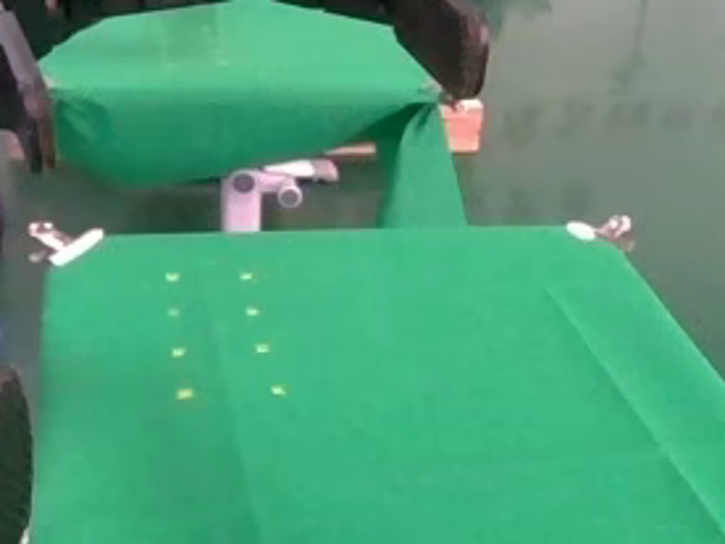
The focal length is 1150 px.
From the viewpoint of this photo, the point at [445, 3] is 11.6 inches away.
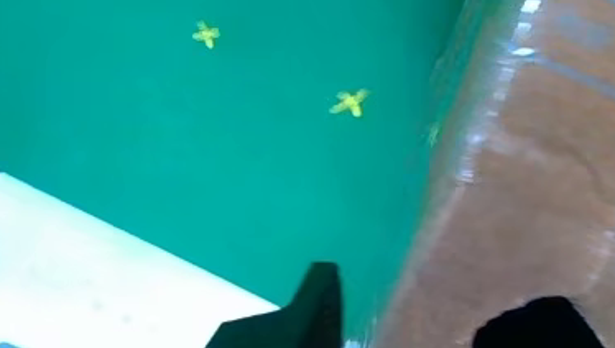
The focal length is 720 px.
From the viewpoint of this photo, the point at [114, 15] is 14.1 inches away.
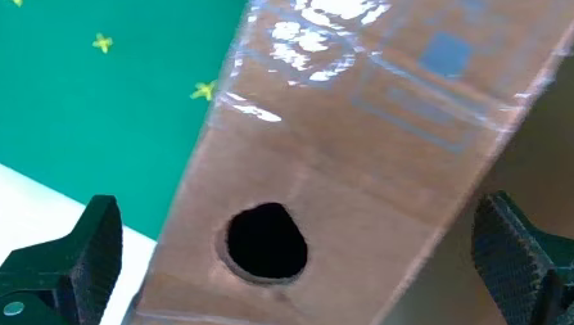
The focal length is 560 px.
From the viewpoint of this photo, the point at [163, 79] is 14.1 inches away.
